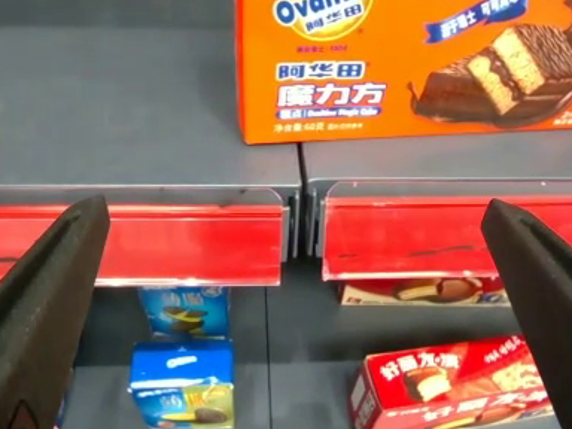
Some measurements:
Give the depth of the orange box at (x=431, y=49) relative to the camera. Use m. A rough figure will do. 0.21 meters
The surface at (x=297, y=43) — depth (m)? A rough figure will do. 0.20 meters
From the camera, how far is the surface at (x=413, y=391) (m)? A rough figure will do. 0.47 meters
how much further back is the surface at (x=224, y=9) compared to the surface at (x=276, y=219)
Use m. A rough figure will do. 0.10 meters
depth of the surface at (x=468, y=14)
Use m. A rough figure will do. 0.20 meters
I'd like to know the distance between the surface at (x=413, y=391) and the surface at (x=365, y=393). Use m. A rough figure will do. 0.05 meters
